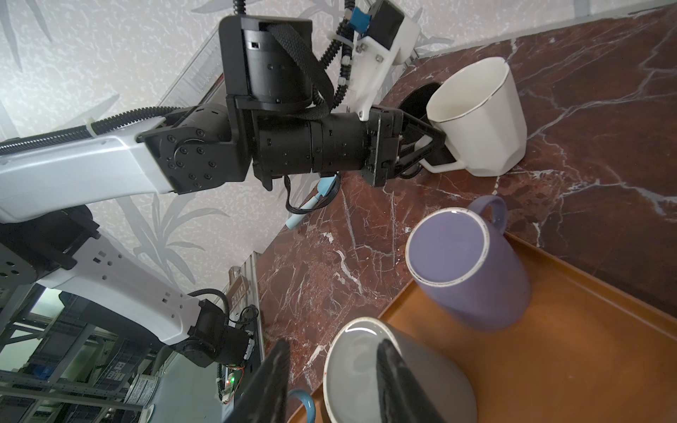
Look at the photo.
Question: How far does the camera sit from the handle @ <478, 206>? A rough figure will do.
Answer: about 9in

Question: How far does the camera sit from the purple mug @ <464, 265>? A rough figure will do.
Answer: about 7in

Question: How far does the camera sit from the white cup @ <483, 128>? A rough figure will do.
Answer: about 10in

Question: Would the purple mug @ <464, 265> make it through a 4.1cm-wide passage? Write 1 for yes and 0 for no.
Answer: 0

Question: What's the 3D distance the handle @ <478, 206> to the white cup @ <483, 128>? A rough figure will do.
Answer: about 3in

